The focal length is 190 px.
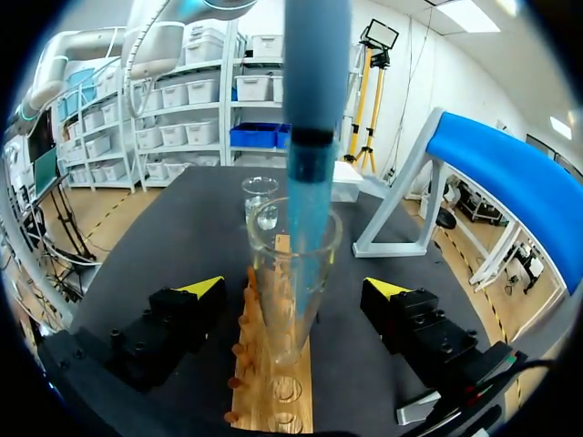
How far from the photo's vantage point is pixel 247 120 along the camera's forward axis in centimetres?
202.6

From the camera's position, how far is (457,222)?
5.183 ft

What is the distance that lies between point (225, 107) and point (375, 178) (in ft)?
4.935

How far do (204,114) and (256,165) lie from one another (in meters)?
0.976

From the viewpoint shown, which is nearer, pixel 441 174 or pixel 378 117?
pixel 441 174

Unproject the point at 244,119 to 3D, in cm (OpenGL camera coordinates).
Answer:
(-59.7, 109.1, -202.0)

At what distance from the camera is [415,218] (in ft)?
6.383

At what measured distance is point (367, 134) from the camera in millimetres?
2060

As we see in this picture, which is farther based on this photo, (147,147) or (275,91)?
(147,147)

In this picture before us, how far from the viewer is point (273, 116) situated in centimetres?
202.5

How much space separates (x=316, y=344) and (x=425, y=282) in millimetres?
222

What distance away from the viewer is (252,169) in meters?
0.613

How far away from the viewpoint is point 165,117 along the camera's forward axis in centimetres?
182.8

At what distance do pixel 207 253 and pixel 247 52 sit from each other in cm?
198.0

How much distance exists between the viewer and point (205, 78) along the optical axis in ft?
5.328

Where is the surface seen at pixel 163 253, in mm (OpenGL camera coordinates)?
(-232, -72, -275)

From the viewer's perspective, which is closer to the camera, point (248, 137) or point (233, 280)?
point (233, 280)

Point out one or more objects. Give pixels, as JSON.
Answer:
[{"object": "rack", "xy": [274, 392]}, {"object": "clear test tube", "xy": [290, 274]}]
